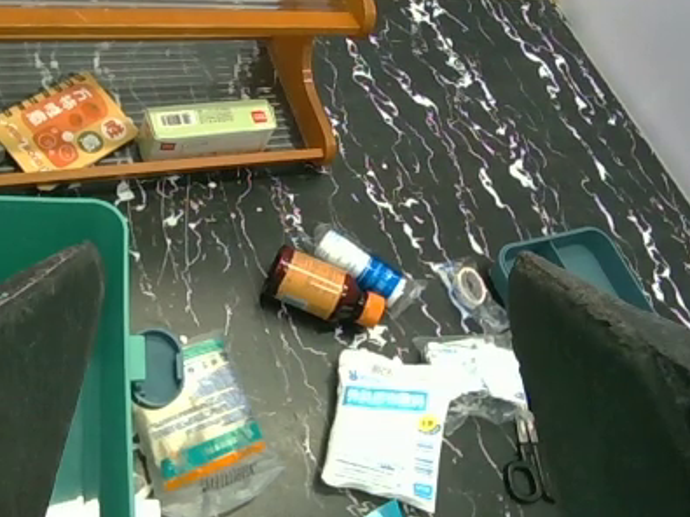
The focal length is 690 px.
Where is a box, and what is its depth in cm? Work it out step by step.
Location: (226, 128)
Edges: (141, 135), (275, 123)
Apparent size = sqrt((275 - 141)^2 + (135 - 123)^2) = 135 px
Physical size: about 11.8 cm
Depth = focal length * physical size / apparent size = 690 * 11.8 / 135 = 60.3 cm
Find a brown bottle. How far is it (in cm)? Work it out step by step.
Location: (304, 282)
Edges: (271, 269), (382, 312)
Apparent size = sqrt((382 - 271)^2 + (312 - 269)^2) = 119 px
Physical size: about 10.1 cm
Depth = focal length * physical size / apparent size = 690 * 10.1 / 119 = 58.6 cm
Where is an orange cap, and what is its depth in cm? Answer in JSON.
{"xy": [374, 303], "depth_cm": 57.6}
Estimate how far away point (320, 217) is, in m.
0.651
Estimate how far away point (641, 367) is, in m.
0.089
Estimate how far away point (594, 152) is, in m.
0.846
